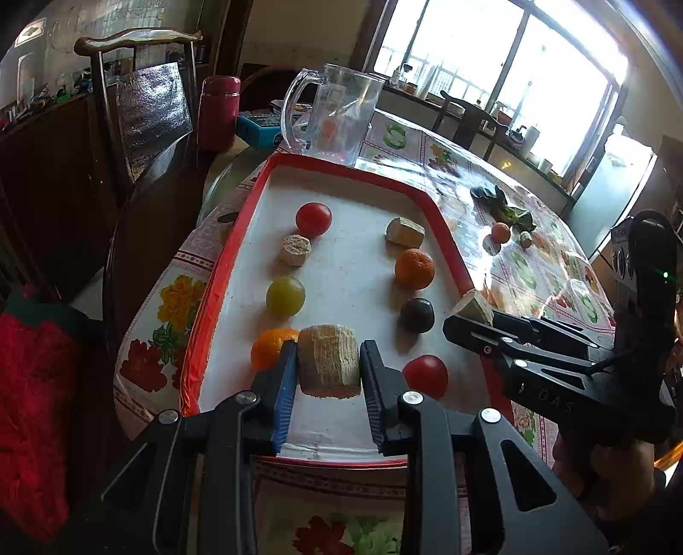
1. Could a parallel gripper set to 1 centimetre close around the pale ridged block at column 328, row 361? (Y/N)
N.
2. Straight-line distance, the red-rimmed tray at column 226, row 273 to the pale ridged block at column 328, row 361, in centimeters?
9.7 centimetres.
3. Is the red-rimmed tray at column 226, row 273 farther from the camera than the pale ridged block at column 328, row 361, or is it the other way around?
The red-rimmed tray.
